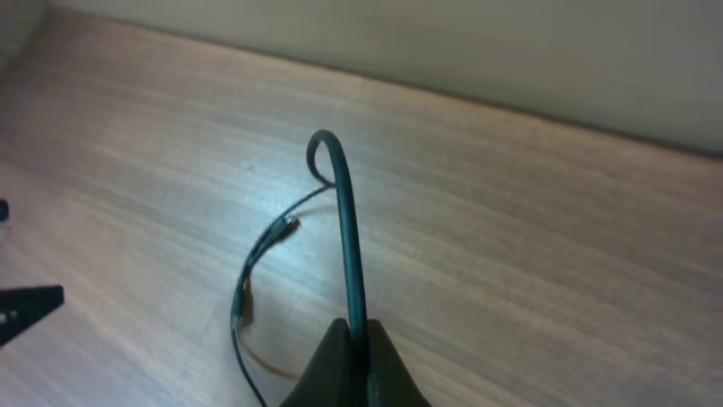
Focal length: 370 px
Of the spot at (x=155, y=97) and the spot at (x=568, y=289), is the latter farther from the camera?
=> No.
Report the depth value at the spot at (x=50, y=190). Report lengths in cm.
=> 51 centimeters.
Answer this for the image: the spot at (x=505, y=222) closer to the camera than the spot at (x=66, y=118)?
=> Yes.
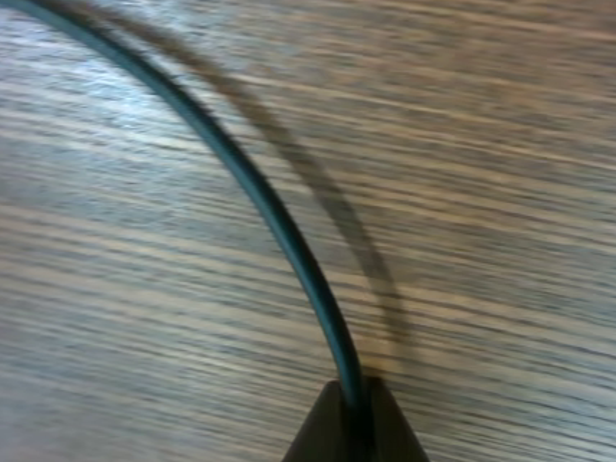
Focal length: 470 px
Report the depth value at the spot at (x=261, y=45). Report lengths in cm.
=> 8 centimeters.
